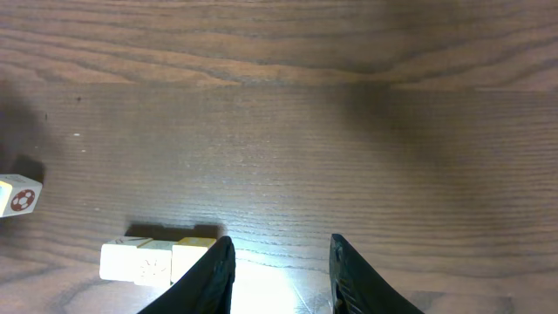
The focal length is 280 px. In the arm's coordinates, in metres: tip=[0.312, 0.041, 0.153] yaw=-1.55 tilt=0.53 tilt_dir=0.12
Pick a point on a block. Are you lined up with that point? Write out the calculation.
Block: pixel (20, 188)
Spot straight below the gripper: (287, 211)
Gap right in the image ≈ -0.240 m
Gap up in the image ≈ 0.019 m
Image right, in the arm's axes = (cos(yaw), sin(yaw)) = (cos(-1.55), sin(-1.55)) = (0.021, -1.000)
Image up, in the arm's axes = (-sin(yaw), cos(yaw)) = (1.000, 0.021)
Move = gap right · image right + gap up · image up = -0.240 · (0.021, -1.000) + 0.019 · (1.000, 0.021) = (0.014, 0.240) m
New position = tip + move = (0.312, 0.041) + (0.014, 0.240) = (0.326, 0.281) m
Distance to move = √(0.014² + 0.240²) = 0.240 m
Lined up (within 0.02 m)? 0.240 ≥ 0.02, so no
